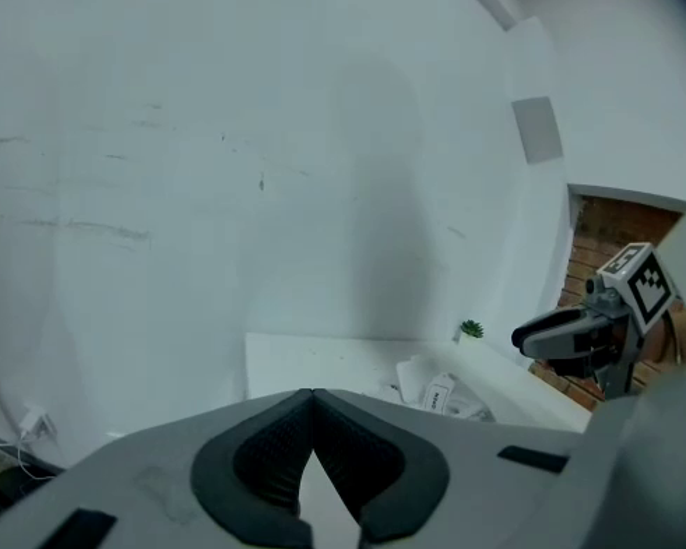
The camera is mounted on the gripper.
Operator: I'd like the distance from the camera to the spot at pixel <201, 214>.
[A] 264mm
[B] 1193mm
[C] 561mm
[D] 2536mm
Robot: A
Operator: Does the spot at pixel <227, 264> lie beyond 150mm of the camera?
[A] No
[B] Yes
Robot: B
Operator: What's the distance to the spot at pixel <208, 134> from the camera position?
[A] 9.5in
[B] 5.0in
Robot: A
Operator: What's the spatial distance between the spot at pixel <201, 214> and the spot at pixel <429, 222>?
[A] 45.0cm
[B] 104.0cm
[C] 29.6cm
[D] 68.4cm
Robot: A
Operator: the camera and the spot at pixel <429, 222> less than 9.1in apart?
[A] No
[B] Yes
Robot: A
